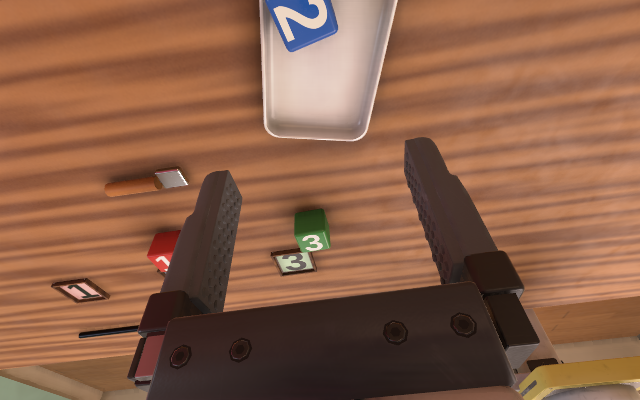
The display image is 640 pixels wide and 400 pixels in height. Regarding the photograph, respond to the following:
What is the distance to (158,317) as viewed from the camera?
0.271ft

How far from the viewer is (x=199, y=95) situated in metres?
0.300

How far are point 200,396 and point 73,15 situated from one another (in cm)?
31.0

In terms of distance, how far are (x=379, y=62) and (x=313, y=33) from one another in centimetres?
6.9

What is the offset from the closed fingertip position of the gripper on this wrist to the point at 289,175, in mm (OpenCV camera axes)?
(-35, -17, 246)

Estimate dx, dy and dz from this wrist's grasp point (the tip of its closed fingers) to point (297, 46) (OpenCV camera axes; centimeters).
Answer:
(-1.5, -9.8, 10.1)

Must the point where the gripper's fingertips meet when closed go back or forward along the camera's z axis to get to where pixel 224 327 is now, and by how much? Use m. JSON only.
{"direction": "back", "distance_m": 0.060}

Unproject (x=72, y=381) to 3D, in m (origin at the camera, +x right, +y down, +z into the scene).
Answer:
(-2.617, 1.919, 3.396)

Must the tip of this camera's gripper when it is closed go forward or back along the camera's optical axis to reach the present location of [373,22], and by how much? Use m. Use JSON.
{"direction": "forward", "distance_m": 0.129}

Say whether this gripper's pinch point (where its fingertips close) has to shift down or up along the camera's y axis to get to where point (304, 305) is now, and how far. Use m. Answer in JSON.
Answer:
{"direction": "down", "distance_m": 0.035}

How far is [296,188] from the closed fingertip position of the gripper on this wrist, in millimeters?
262

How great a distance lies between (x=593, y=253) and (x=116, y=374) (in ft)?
13.762

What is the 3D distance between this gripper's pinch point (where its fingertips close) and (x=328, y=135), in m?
0.197

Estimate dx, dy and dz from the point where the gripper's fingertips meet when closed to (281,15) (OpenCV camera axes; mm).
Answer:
(-25, -112, 86)

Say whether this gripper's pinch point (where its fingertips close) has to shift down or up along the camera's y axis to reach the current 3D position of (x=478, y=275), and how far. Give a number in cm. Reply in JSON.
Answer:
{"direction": "down", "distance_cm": 3.0}

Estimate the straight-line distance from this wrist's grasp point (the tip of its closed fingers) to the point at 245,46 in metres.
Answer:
0.194

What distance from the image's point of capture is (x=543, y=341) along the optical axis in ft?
2.142

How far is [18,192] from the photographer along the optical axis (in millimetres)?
375

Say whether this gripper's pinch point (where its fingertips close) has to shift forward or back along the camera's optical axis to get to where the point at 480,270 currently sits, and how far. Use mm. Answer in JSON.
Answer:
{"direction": "back", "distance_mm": 52}

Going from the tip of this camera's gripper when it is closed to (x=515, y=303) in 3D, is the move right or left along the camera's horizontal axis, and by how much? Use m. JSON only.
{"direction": "right", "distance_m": 0.045}
